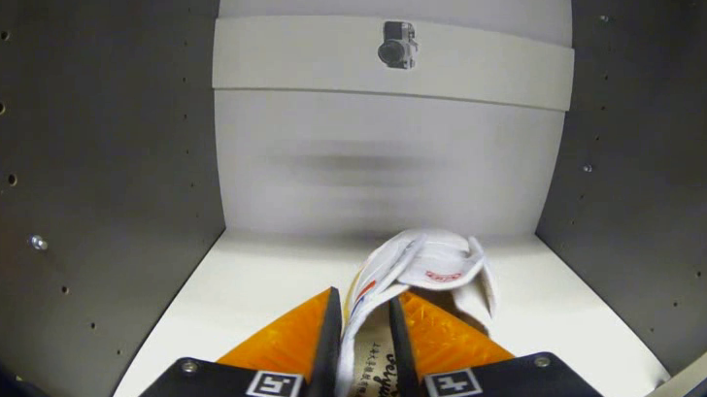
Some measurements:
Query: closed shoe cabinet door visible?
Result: no
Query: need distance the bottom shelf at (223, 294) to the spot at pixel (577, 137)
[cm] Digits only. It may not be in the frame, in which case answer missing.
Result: 34.9
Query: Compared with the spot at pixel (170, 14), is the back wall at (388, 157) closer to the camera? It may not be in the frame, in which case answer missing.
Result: no
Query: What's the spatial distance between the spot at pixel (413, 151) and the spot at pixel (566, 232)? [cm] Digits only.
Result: 18.0
